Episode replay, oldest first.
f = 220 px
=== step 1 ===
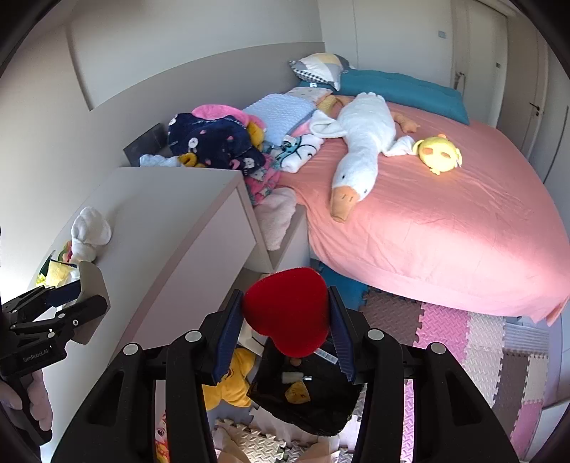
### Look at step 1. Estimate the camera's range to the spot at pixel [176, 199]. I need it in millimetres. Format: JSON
{"result_mm": 325}

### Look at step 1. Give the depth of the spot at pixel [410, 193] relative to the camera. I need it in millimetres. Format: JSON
{"result_mm": 656}

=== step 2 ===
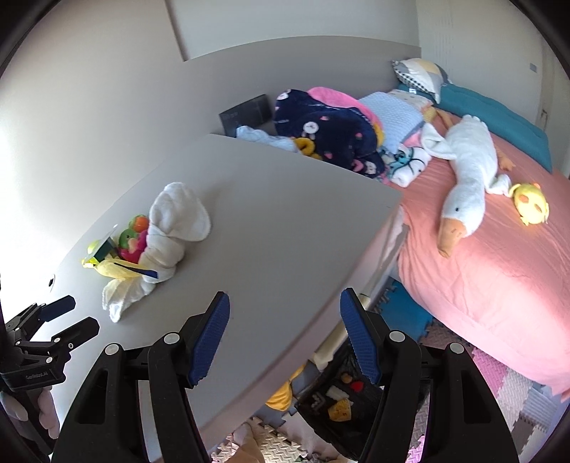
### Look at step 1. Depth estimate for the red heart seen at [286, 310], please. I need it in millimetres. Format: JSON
{"result_mm": 105}

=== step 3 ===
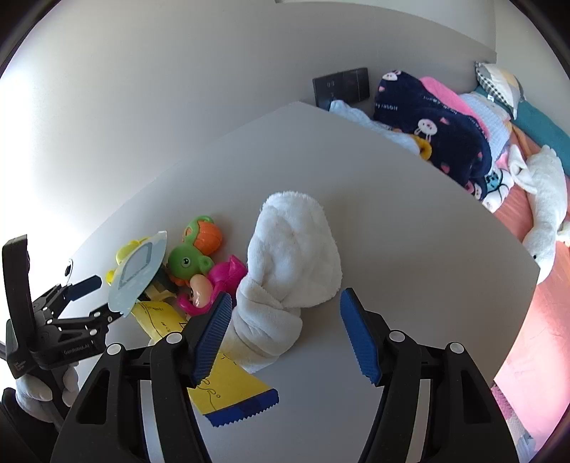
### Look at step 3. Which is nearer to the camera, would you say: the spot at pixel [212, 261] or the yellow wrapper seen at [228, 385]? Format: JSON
{"result": "yellow wrapper seen at [228, 385]"}

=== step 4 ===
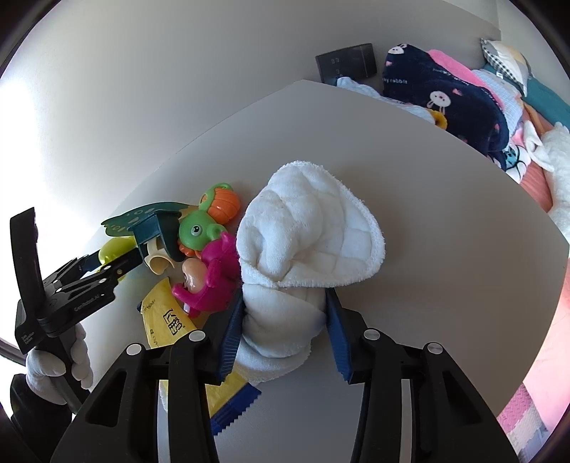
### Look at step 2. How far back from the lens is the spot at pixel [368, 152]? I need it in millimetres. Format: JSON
{"result_mm": 475}

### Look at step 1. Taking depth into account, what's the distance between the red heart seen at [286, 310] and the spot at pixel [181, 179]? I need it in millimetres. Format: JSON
{"result_mm": 356}

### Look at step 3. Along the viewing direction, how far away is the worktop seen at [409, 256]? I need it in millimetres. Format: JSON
{"result_mm": 171}

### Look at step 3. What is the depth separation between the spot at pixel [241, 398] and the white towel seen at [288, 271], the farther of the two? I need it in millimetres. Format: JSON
{"result_mm": 52}

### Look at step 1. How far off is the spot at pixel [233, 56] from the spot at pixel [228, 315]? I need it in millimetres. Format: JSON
{"result_mm": 1178}

